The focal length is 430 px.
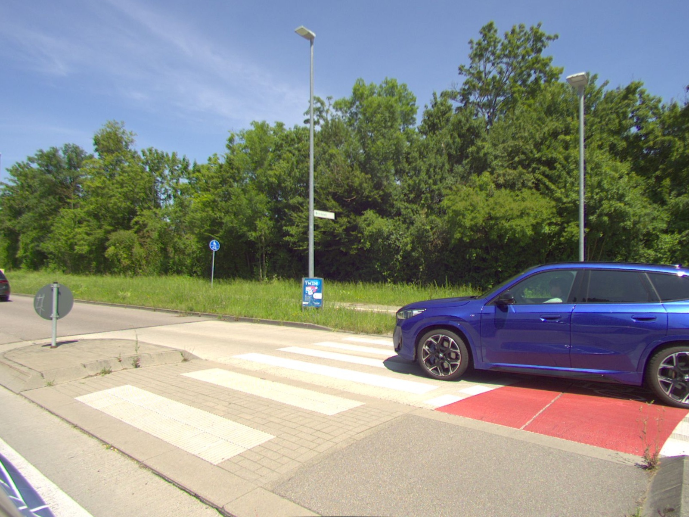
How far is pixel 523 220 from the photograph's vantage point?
17.0m

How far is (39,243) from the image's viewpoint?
56.8 m

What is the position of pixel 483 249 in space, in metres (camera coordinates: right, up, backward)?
(6.40, 0.40, -19.71)

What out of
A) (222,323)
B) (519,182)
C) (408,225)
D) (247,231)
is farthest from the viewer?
(247,231)

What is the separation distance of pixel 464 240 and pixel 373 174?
7.06 m

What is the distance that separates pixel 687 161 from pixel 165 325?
21.6 meters

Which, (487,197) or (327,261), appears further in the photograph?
(327,261)

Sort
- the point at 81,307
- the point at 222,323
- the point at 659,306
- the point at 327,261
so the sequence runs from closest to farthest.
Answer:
the point at 659,306
the point at 222,323
the point at 81,307
the point at 327,261

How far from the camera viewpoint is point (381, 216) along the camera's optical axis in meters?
23.6

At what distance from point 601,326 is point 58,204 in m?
65.0

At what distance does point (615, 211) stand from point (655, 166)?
6183 millimetres

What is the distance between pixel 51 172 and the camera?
55674 millimetres

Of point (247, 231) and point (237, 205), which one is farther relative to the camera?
point (247, 231)

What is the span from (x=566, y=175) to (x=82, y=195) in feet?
179

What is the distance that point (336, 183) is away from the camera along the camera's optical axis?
75.1 ft

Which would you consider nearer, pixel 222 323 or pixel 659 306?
pixel 659 306

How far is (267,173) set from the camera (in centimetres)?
2771

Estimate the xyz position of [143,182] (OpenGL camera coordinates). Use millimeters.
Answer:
(-19932, 7366, -42668)

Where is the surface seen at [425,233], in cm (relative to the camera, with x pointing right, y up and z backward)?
(389, 116, -2067)

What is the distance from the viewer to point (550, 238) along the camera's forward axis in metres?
18.3

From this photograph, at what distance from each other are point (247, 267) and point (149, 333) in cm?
2058

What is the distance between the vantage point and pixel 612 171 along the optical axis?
57.5 ft

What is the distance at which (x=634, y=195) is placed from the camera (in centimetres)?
1653
